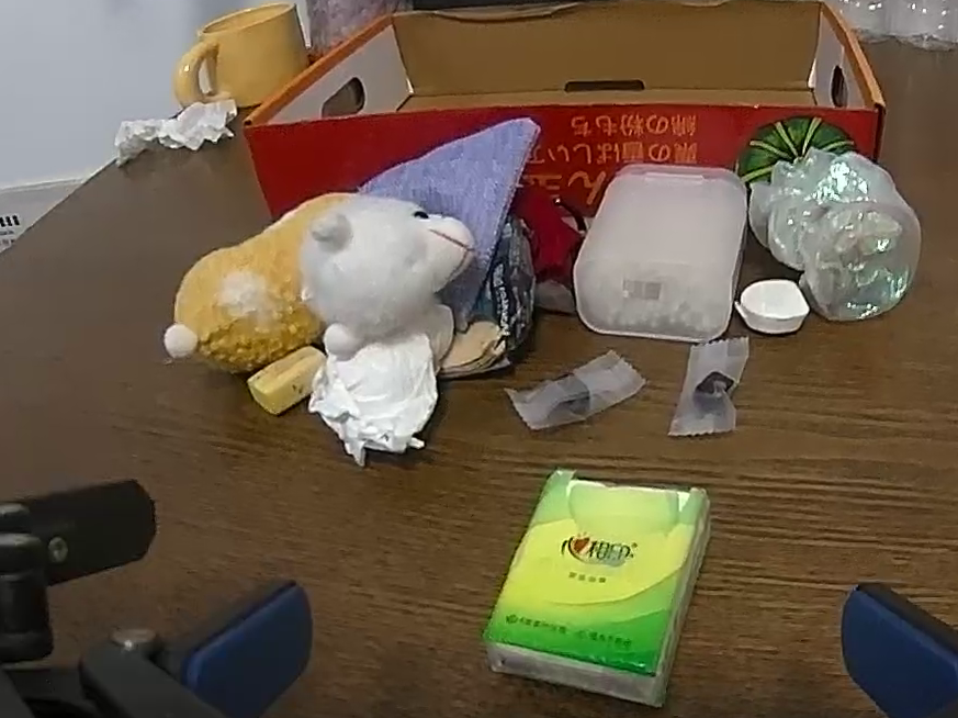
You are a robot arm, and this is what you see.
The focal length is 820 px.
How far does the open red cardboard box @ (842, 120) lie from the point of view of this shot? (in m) 0.353 metres.
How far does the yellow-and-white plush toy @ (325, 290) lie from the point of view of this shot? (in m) 0.280 metres.
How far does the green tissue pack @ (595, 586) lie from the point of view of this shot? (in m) 0.222 metres.
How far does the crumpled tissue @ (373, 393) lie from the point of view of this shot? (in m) 0.292 metres.
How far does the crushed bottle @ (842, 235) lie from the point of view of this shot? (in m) 0.318 metres.
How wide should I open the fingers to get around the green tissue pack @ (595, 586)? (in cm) 5.2 centimetres.
